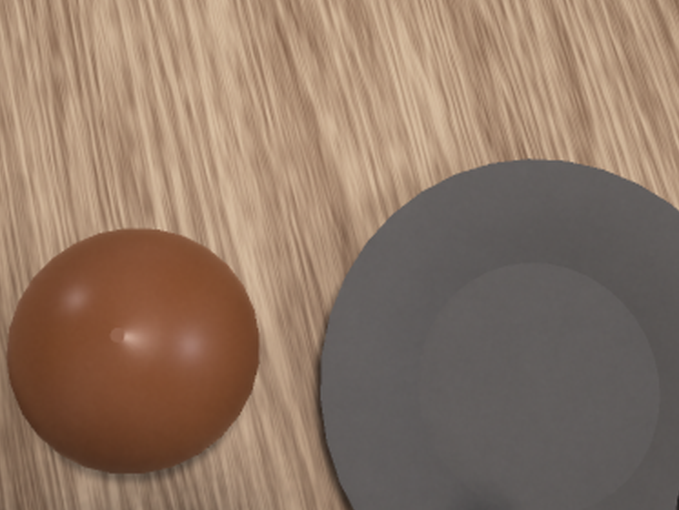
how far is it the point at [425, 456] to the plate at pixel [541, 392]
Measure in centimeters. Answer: 4.4 cm
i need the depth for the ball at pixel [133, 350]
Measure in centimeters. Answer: 20.3 cm
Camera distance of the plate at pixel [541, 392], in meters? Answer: 0.272 m
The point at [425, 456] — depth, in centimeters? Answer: 26.3 cm
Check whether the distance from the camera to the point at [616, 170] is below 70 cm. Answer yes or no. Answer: yes
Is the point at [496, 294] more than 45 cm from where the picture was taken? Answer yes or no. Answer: no
